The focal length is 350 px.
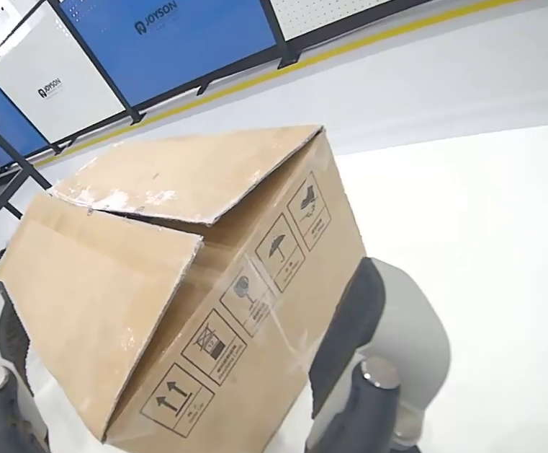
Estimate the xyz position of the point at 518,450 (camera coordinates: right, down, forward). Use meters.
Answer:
(0.156, 0.143, 0.238)

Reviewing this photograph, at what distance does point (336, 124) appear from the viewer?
1757mm

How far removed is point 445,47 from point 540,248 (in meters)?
1.797

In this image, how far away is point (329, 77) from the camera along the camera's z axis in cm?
208.1

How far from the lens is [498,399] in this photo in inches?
10.31

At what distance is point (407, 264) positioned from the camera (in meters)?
0.357

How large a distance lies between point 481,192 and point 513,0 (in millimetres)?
2008

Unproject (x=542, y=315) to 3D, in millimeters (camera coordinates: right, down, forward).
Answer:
(196, 67, 287)

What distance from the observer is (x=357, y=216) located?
0.417 meters

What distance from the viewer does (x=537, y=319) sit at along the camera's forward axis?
0.939ft

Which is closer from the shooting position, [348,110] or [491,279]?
[491,279]

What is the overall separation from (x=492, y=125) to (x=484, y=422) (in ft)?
4.458

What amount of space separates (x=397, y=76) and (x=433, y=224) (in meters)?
1.656

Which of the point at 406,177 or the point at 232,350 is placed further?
the point at 406,177

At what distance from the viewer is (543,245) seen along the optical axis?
321 mm

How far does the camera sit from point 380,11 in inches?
85.39
